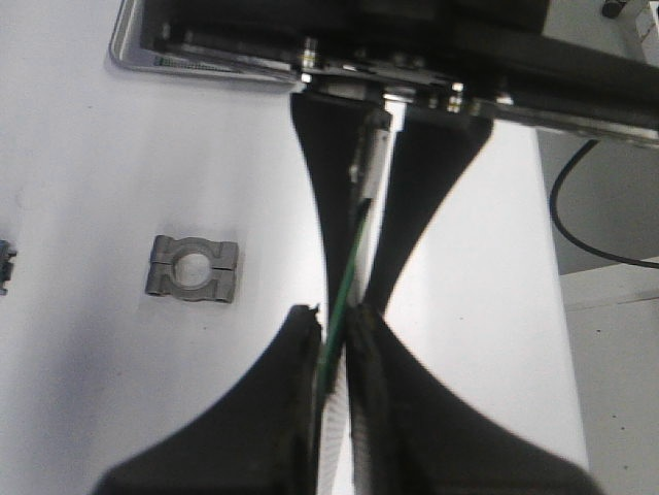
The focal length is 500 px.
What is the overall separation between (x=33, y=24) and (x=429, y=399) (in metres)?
0.445

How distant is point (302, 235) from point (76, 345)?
0.153 meters

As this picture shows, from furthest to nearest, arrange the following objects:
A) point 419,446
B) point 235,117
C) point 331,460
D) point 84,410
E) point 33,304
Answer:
1. point 235,117
2. point 33,304
3. point 84,410
4. point 331,460
5. point 419,446

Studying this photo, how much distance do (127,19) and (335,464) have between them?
1.273 ft

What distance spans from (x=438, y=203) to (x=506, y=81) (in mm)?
36

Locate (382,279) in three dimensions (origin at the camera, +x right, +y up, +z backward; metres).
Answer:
(0.015, -0.016, -0.146)

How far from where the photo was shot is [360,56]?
0.386 feet

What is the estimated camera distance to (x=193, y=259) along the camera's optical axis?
32.7 cm

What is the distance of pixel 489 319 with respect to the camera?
329mm

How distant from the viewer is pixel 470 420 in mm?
67

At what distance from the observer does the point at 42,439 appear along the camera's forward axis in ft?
0.932

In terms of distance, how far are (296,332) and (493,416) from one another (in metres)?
0.245

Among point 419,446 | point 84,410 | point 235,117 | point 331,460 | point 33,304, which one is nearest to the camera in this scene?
point 419,446

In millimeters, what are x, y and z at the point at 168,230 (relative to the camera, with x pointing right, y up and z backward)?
(-108, -4, -338)

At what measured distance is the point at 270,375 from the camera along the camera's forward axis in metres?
0.084

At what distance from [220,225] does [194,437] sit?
0.938ft

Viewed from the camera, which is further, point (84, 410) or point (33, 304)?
point (33, 304)

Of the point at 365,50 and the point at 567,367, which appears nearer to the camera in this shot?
the point at 365,50

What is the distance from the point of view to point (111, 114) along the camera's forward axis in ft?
1.215

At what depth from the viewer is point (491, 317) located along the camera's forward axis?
1.082 feet

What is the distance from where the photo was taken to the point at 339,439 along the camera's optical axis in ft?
0.375

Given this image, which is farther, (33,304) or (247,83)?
(247,83)

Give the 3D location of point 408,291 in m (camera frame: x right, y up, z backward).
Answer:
(0.051, -0.044, -0.333)
